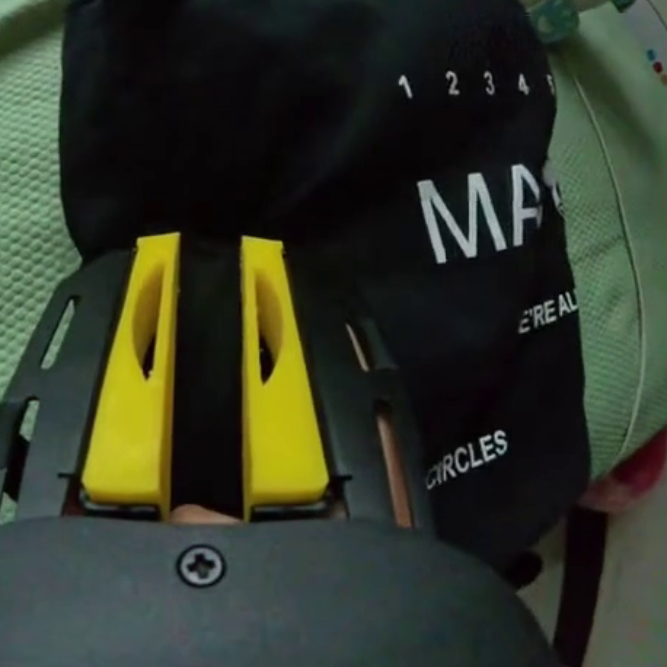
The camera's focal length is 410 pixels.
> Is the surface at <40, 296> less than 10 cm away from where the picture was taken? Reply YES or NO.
NO
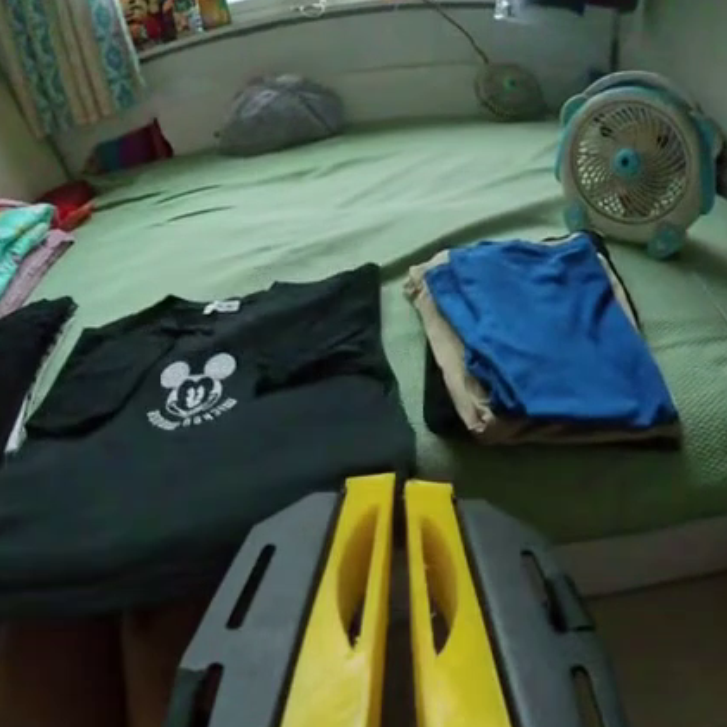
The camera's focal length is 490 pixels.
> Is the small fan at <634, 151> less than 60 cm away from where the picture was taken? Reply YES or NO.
NO
